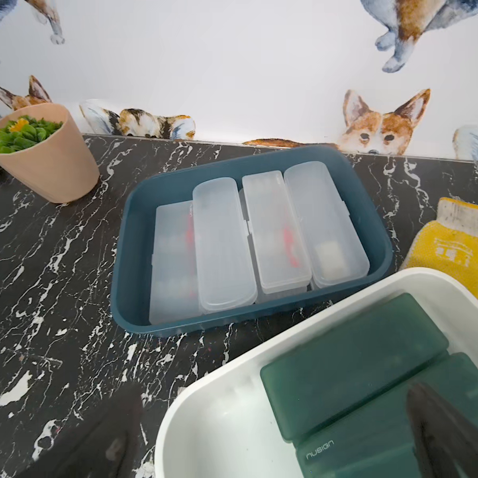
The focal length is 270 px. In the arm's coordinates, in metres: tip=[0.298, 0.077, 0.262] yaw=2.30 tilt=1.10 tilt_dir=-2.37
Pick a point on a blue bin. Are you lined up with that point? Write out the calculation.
Blue bin: at (168, 188)
Going straight down, the gripper lands at: (291, 431)
Error right in the image: about -0.198 m
Error up in the image: about 0.319 m
Image right, in the arm's axes = (cos(yaw), sin(yaw)) = (cos(2.30), sin(2.30)) = (-0.666, 0.746)
Image up, in the arm's axes = (-sin(yaw), cos(yaw)) = (-0.746, -0.666)
Move = error right * image right + error up * image up = -0.198 * (-0.666, 0.746) + 0.319 * (-0.746, -0.666) = (-0.106, -0.360) m
Goal = tip + move = (0.298, 0.077) + (-0.106, -0.360) = (0.192, -0.283) m
Distance to move = sqrt((-0.106)^2 + (-0.360)^2) = 0.375 m
Lined up (within 0.02 m)? 0.375 >= 0.02, so no
